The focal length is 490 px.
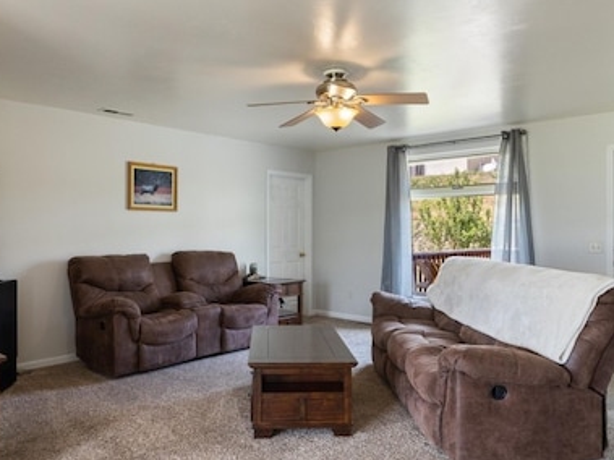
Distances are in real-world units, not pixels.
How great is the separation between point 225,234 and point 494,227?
3058 mm

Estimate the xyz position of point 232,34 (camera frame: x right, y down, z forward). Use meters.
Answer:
(-0.43, -1.11, 2.76)

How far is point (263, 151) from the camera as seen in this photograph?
6340mm

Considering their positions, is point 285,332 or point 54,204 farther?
point 54,204

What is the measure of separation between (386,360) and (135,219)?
2942mm

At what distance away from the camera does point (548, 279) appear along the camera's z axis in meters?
3.06

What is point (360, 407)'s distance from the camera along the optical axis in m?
3.37

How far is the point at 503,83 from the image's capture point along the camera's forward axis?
3806 mm

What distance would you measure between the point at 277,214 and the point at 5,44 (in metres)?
4.09

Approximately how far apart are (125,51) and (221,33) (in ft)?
2.29

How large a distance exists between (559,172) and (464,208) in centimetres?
117

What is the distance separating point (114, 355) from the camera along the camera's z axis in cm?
393

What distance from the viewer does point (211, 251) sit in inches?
218

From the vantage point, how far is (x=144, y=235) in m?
5.15

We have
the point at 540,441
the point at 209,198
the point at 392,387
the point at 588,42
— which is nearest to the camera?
the point at 540,441

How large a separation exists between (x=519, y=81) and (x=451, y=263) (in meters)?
1.53

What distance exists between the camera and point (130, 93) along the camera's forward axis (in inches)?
155

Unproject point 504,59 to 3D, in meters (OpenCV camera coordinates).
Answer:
(1.28, -1.12, 3.27)

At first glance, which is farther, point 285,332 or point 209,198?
point 209,198

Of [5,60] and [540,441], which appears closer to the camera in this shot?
[540,441]

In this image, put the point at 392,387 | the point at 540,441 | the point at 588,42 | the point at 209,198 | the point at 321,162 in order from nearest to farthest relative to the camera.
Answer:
1. the point at 540,441
2. the point at 588,42
3. the point at 392,387
4. the point at 209,198
5. the point at 321,162

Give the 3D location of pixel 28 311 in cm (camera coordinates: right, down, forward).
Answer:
(-247, 72, 424)

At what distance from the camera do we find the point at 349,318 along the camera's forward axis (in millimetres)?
6620
